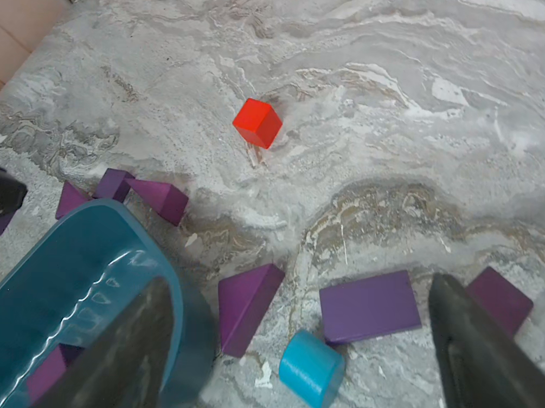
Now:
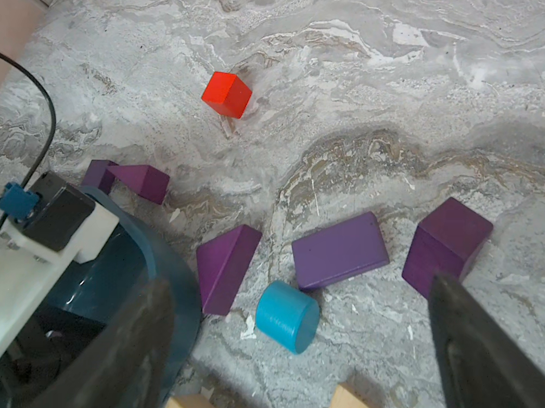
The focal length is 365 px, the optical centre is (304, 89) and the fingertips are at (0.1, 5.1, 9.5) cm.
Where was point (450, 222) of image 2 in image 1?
[488, 294]
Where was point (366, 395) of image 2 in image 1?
out of view
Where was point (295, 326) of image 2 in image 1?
[323, 383]
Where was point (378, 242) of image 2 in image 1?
[411, 303]
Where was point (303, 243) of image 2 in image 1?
[331, 292]
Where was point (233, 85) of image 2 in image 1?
[267, 115]
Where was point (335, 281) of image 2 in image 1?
[363, 338]
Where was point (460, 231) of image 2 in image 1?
[498, 305]
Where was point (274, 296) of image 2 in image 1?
[300, 346]
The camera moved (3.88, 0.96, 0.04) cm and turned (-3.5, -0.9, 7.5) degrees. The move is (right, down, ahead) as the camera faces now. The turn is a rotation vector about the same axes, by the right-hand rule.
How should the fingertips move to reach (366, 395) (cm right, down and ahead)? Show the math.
In image 1: out of view, so can't triangulate
Depth by eye ≈ 20.6 cm
Right of the camera ≈ 3.5 cm
Down from the camera ≈ 16.2 cm
From the fingertips = (right, down, depth) − fingertips = (3.5, 16.2, 20.6) − (0.1, 5.1, 9.5) = (3.4, 11.1, 11.1) cm
If I closed now, would that point be between the fingertips? no
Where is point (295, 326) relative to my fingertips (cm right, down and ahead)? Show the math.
In image 1: (323, 383)
Lens distortion: small
Corrected for the turn = (323, 383) rotated by (3.5, 0.9, -7.5) degrees = (363, 343)
Parallax in x = 363 − 295 = 68 px
Pixels from centre = 363 − 304 = 59 px
Depth = (focal length × move right − pixels from centre × move ahead) / parallax = (365 × 3.88 − 59 × 0.04) / 68 = (1416.2 − 2.36) / 68 = 1413.84 / 68 = 20.8 cm
Right of the camera ≈ -0.5 cm
Down from the camera ≈ 12.6 cm
From the fingertips = (right, down, depth) − fingertips = (-0.5, 12.6, 20.8) − (0.1, 5.1, 9.5) = (-0.6, 7.5, 11.3) cm
If I closed now, would that point be between the fingertips? no
